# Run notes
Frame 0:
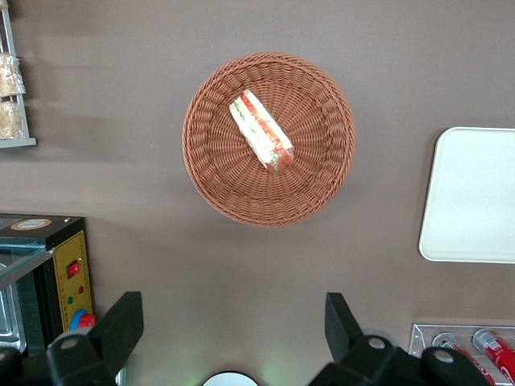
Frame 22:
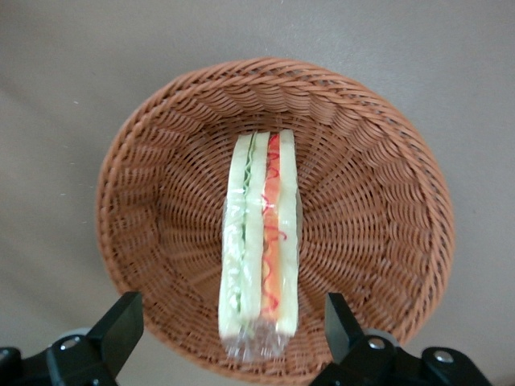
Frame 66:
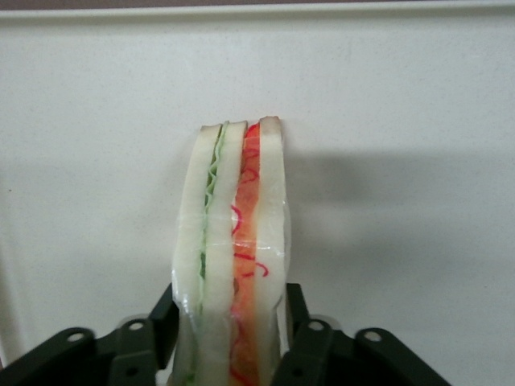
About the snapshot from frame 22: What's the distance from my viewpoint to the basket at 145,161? It's 10.5 inches away.
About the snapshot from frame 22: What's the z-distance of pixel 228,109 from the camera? About 10.0 inches from the camera.
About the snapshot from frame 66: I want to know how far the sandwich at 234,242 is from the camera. The camera is 5.0 inches from the sandwich at 234,242.
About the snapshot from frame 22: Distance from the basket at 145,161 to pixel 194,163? My estimate is 1.7 inches.
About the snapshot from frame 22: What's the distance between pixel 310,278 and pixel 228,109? Looks like 6.9 inches.
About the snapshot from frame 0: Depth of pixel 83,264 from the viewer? I'd say 24.4 inches.
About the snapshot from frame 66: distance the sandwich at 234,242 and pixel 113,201 Roughly 4.2 inches.
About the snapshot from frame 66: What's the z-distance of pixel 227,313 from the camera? I'd estimate 4.7 inches.
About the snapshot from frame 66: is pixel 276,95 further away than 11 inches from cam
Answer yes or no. No
